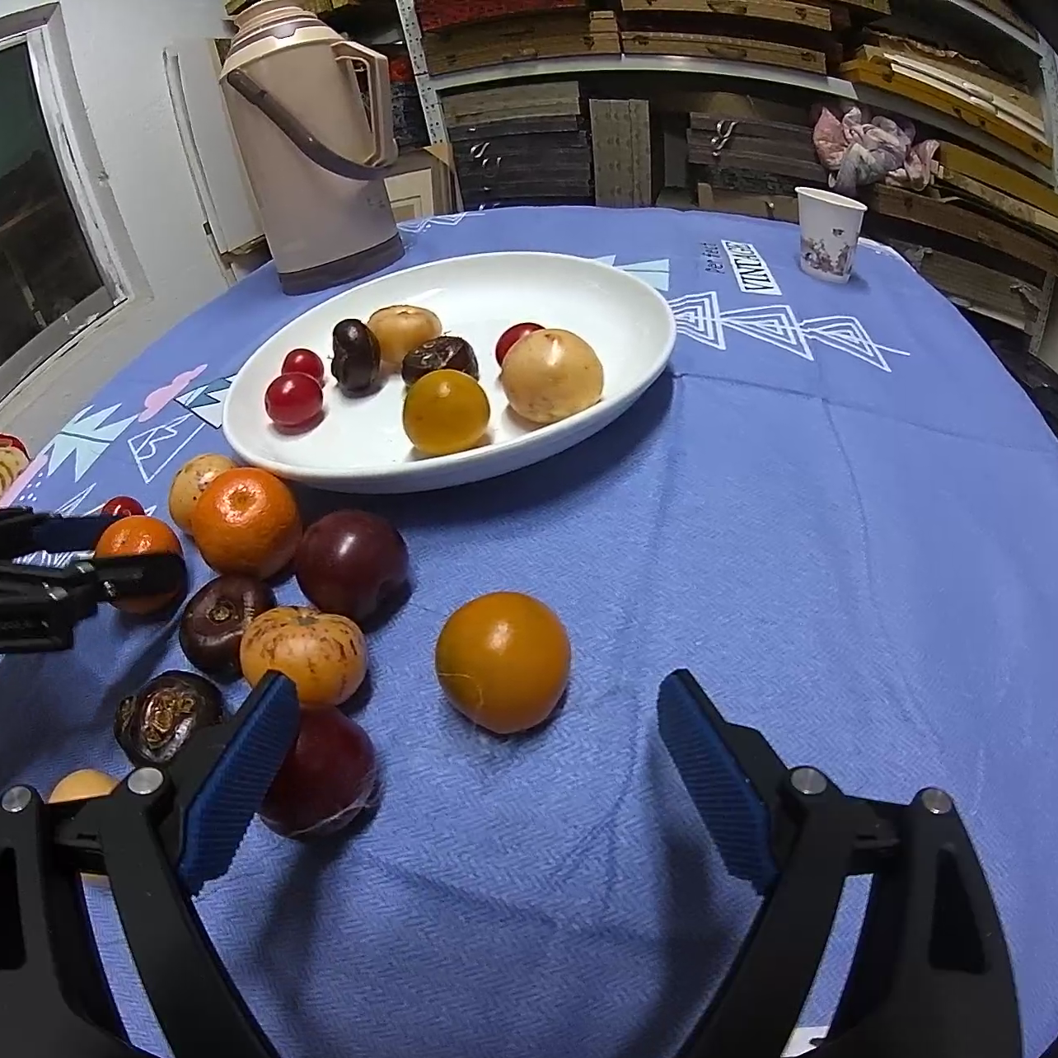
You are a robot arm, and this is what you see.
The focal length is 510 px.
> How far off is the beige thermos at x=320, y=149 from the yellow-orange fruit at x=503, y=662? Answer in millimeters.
510 mm
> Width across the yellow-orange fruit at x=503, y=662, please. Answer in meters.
0.038 m
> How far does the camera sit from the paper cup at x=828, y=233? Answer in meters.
0.307 m
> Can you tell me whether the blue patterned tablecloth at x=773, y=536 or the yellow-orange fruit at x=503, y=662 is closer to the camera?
the yellow-orange fruit
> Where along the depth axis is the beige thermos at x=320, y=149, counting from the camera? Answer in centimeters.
37.0 cm
